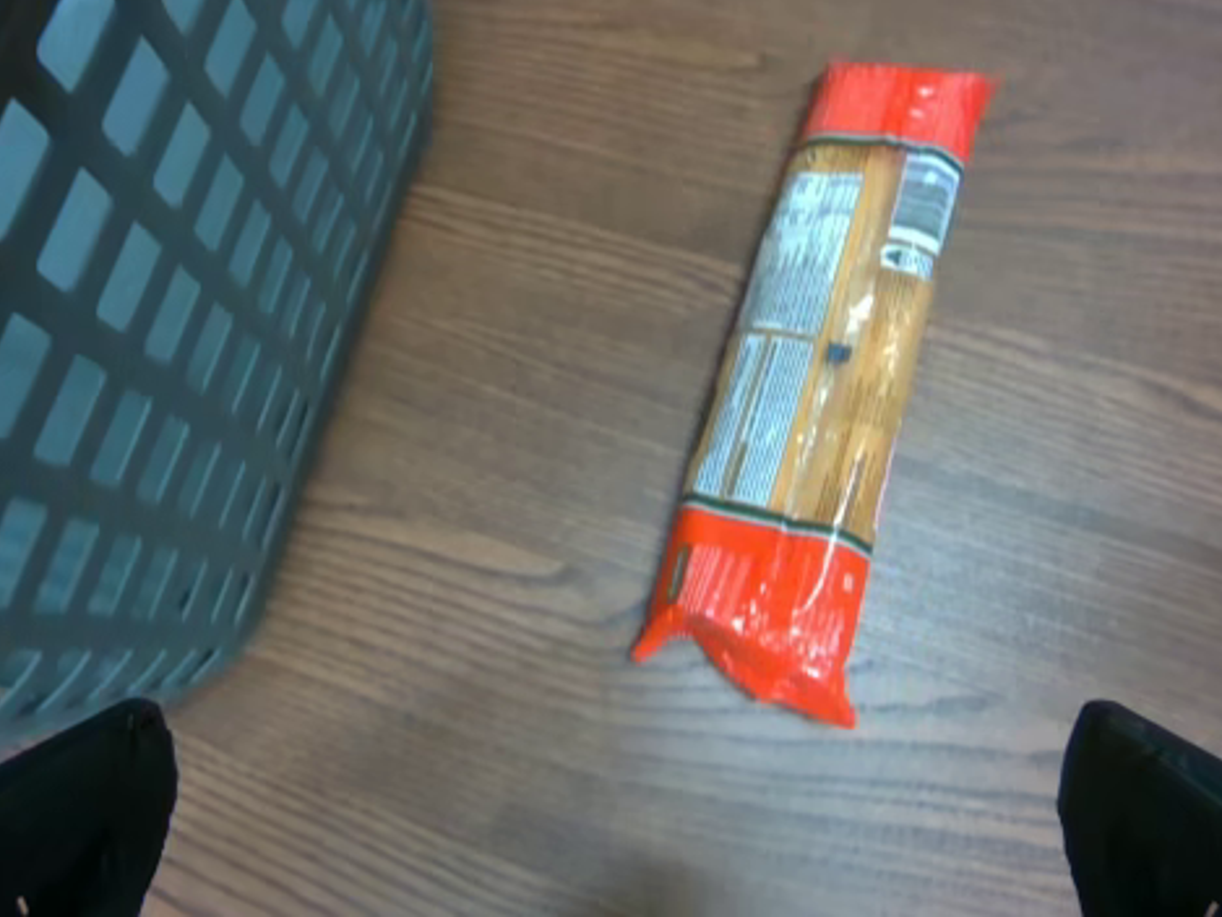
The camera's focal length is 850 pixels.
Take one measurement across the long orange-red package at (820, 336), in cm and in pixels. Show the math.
Real size ≈ 28.3 cm
Endpoints: (743, 688), (880, 67)
Size in the image = sqrt((880 - 743)^2 + (688 - 67)^2) = 636 px
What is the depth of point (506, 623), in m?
0.364
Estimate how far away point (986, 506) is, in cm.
36.5
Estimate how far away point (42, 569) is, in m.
0.201
